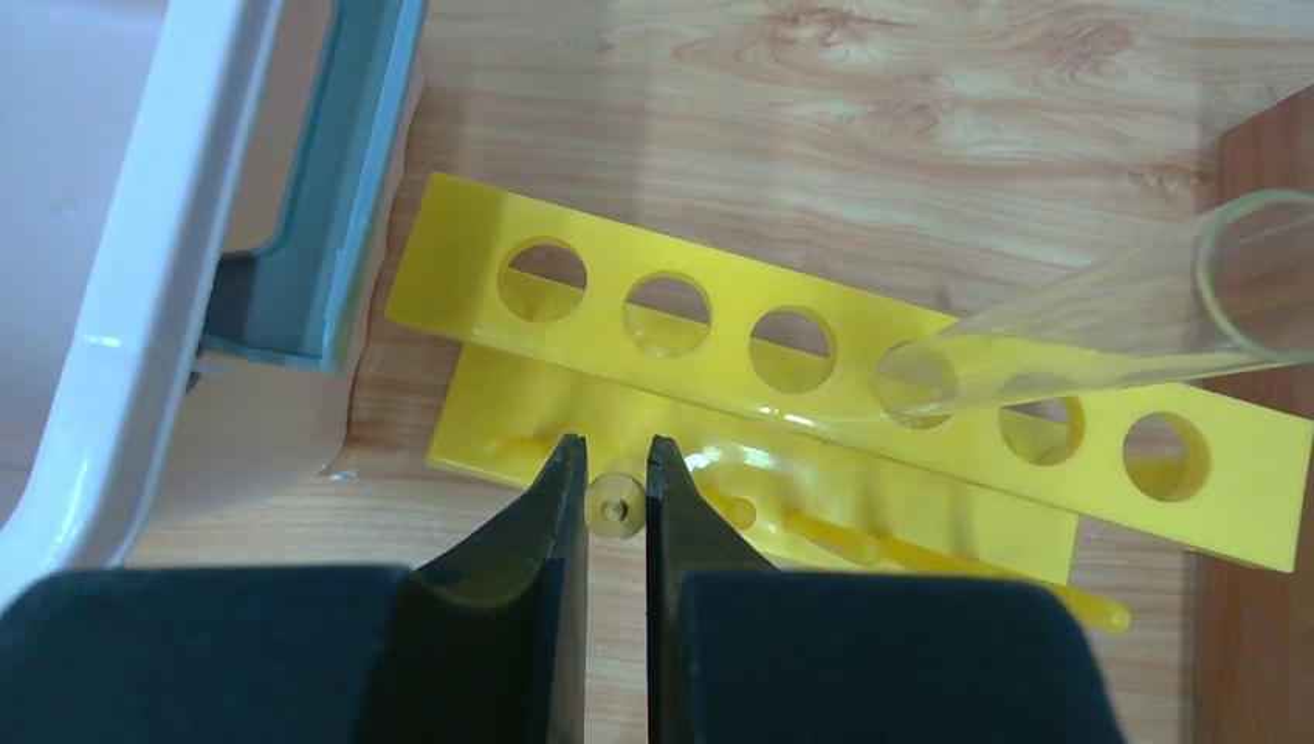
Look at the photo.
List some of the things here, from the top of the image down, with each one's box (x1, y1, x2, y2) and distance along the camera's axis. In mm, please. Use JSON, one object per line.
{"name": "white plastic container", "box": [0, 0, 423, 609], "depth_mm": 107}
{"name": "yellow test tube rack", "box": [387, 175, 1314, 584], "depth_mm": 156}

